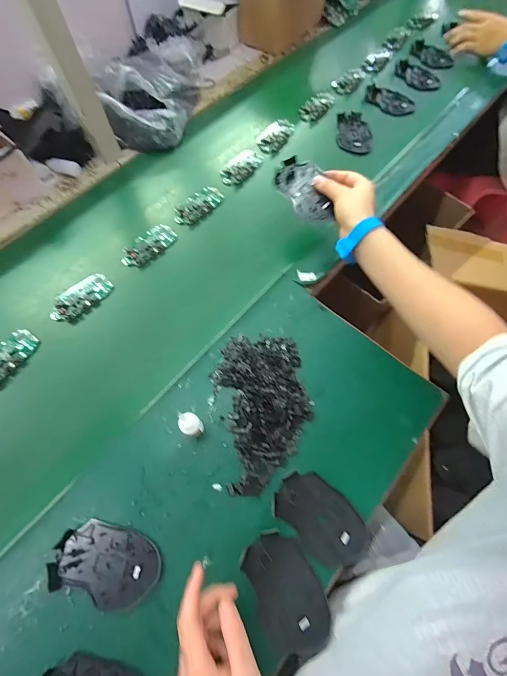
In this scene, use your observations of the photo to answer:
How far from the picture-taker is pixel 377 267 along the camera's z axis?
41.4 centimetres

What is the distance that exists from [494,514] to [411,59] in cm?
99.3

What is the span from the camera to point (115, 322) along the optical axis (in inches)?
19.14

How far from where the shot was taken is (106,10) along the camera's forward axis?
678mm

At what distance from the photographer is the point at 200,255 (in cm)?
53.1

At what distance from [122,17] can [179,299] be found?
732 millimetres

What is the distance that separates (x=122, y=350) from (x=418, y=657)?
45.1 cm

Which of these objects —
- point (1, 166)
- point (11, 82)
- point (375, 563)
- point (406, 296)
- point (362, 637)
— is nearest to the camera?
point (362, 637)

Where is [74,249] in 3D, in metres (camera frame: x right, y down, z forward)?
(-0.359, -0.176, 0.618)

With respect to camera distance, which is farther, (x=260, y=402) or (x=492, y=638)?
(x=260, y=402)

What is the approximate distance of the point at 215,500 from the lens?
375mm

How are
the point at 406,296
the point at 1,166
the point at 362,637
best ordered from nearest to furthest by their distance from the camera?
1. the point at 362,637
2. the point at 406,296
3. the point at 1,166

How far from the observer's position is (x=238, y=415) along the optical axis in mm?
411

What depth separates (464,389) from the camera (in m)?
0.325

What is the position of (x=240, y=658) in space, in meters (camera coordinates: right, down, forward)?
(-0.011, 0.283, 0.272)

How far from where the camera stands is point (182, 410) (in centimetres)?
42.2

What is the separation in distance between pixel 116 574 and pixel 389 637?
281mm

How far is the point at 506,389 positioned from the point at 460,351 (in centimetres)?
10.4

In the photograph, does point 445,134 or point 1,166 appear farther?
point 445,134

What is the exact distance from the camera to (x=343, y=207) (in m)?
0.446

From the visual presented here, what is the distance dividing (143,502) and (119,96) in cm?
68.9

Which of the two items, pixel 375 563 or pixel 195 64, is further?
pixel 195 64

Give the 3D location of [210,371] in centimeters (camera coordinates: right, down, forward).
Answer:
(-6.2, 4.7, 44.1)
